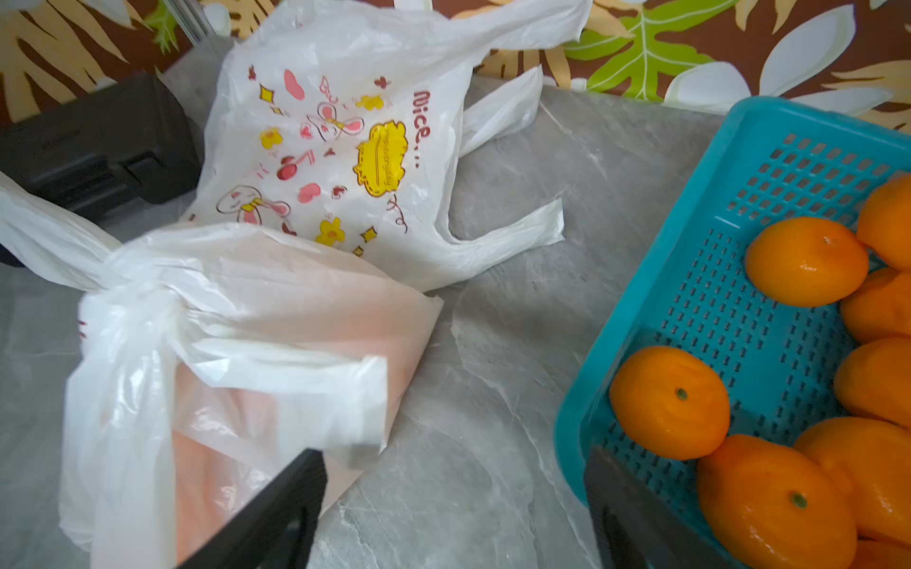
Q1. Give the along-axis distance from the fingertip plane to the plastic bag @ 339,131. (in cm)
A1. Around 37.2cm.

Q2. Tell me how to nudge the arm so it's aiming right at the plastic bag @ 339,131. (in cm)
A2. Left by 14.6cm, up by 6.9cm.

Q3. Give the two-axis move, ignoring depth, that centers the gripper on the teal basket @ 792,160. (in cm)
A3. Right by 29.8cm, up by 5.3cm.

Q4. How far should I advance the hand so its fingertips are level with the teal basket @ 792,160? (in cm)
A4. Around 23.8cm.

